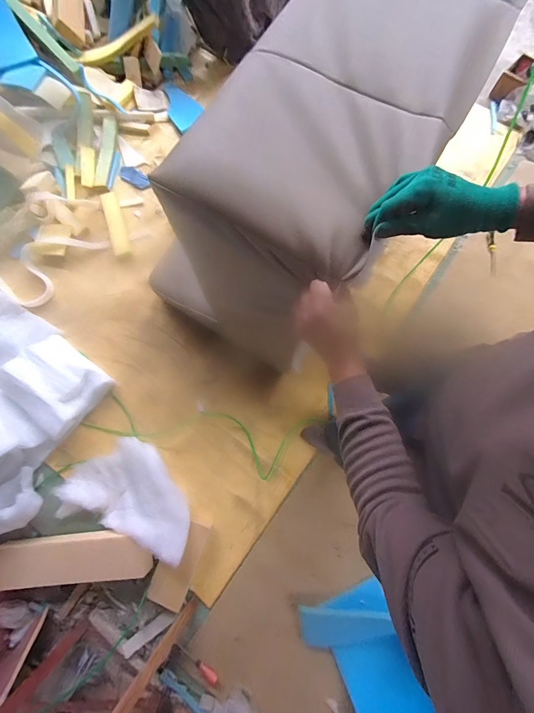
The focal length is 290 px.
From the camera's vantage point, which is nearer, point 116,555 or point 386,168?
point 386,168

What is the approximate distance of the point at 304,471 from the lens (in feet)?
4.404

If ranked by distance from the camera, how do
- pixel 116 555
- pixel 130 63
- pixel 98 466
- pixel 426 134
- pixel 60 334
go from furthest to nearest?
pixel 130 63 → pixel 60 334 → pixel 98 466 → pixel 116 555 → pixel 426 134

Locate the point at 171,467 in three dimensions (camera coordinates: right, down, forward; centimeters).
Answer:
(-43.1, 50.0, 132.7)

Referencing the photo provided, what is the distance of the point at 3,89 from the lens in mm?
1533

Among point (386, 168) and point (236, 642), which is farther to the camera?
point (236, 642)

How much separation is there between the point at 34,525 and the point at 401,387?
1538mm

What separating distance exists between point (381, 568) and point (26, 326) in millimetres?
1733

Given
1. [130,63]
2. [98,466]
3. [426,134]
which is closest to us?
[426,134]

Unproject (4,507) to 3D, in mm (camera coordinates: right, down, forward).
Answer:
(-986, 569, 1109)

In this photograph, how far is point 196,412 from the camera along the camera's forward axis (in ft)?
4.556

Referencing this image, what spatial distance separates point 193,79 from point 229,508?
8.218ft

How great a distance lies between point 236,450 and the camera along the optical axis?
53.27 inches

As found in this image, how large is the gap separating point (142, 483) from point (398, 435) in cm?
122.3

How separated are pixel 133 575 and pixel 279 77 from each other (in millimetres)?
1583

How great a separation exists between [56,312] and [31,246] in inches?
12.77

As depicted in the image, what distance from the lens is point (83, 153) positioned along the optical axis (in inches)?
64.11

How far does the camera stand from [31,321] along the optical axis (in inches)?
56.54

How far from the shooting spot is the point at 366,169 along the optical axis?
0.467 metres

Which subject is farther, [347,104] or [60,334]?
[60,334]

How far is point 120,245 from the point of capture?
154.8 cm

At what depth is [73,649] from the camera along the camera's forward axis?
1012mm

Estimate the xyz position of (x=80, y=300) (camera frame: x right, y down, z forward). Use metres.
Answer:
(-0.951, -0.287, 1.503)
